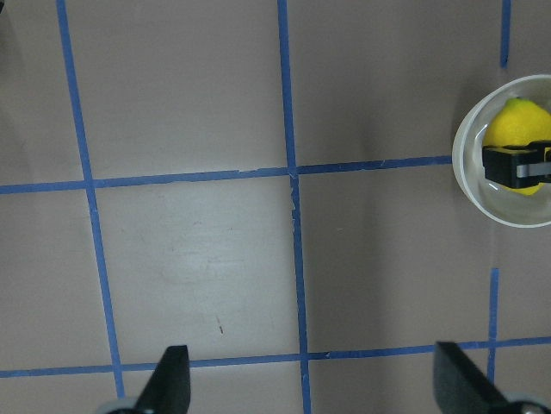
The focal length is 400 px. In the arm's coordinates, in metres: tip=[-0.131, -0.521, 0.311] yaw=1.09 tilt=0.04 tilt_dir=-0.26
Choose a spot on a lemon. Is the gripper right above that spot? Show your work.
Lemon: pixel (523, 122)
Going straight down, the gripper lands at: (287, 217)
Offset right in the image ≈ 0.240 m
Offset up in the image ≈ 0.100 m
Image right, in the arm's axes = (cos(yaw), sin(yaw)) = (cos(1.09), sin(1.09)) = (0.462, 0.887)
Image up, in the arm's axes = (-sin(yaw), cos(yaw)) = (-0.887, 0.462)
Move = offset right × image right + offset up × image up = 0.240 × (0.462, 0.887) + 0.100 × (-0.887, 0.462) = (0.022, 0.259) m
Target = tip + move = (-0.131, -0.521) + (0.022, 0.259) = (-0.109, -0.262) m
Distance to move = √(0.022² + 0.259²) = 0.260 m
Lined up (within 0.02 m)? 0.260 ≥ 0.02, so no
